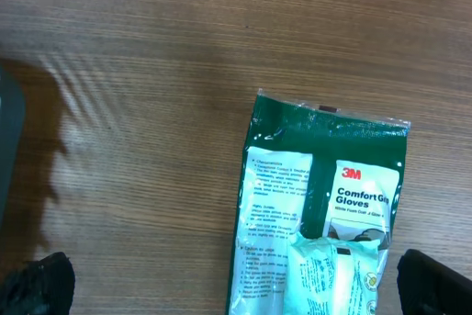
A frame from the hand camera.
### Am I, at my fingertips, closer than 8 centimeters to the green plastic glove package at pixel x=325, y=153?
no

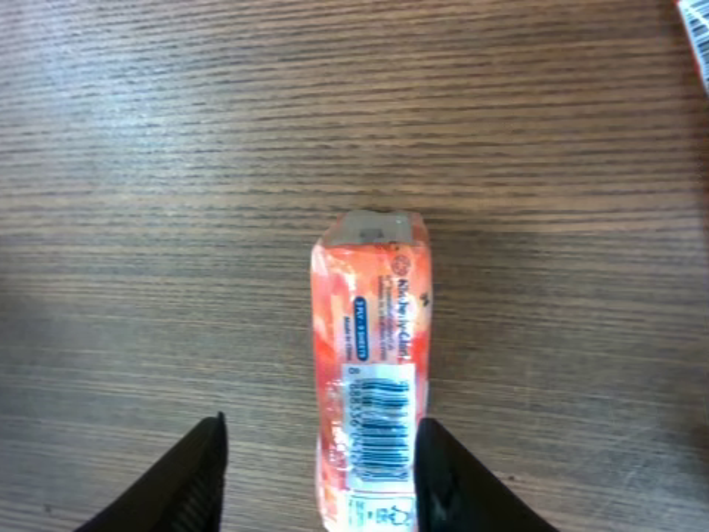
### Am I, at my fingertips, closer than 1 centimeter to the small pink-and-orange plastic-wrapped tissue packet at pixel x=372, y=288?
no

